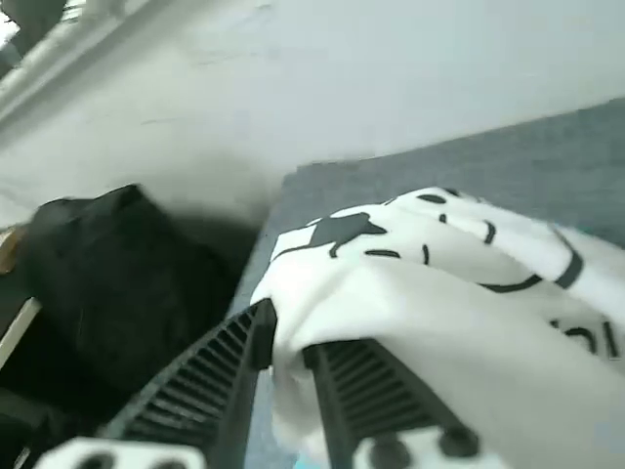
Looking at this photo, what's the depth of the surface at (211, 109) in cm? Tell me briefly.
Somewhere near 51.5 cm.

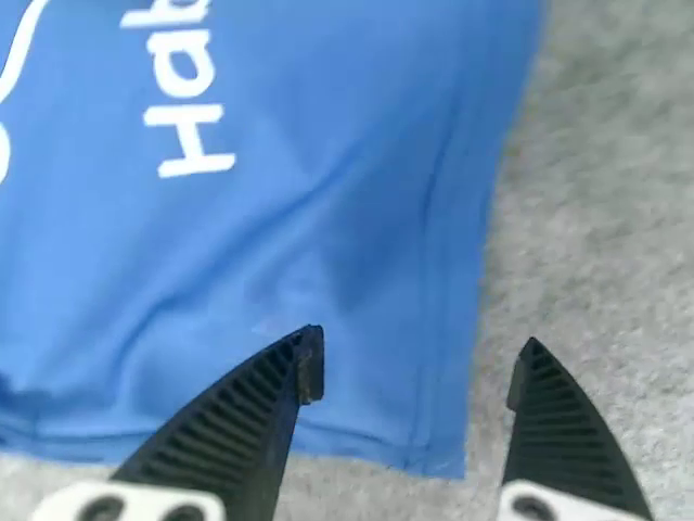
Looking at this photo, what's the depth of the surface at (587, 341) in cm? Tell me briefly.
Somewhere near 16.9 cm.

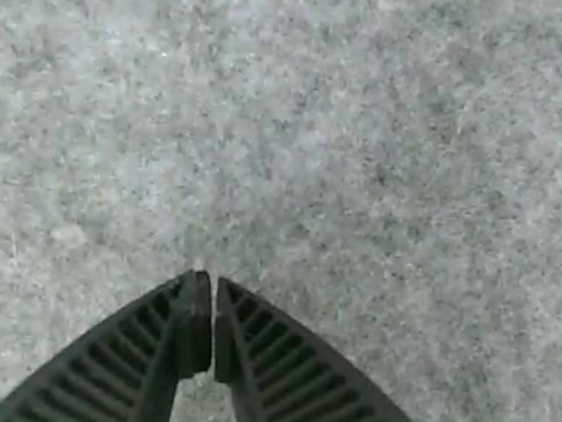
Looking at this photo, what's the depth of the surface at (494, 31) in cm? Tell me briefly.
Somewhere near 14.3 cm.

